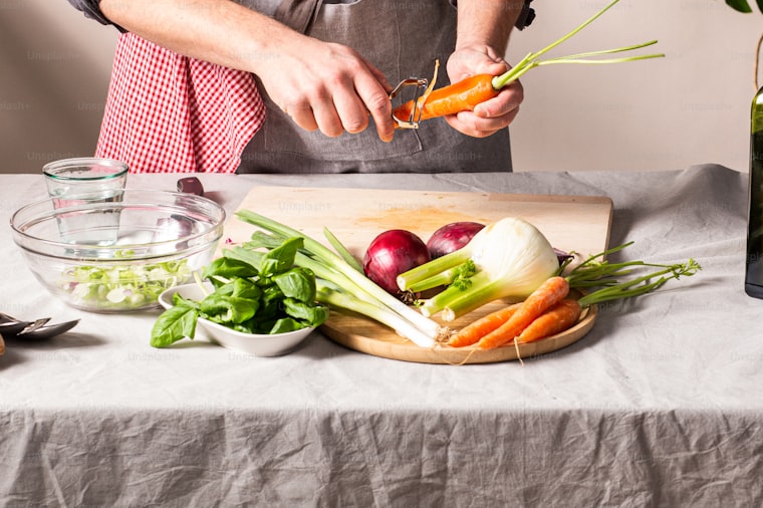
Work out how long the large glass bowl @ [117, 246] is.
Approximately 0.20 m

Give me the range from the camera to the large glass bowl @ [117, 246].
Approximately 1.55 m

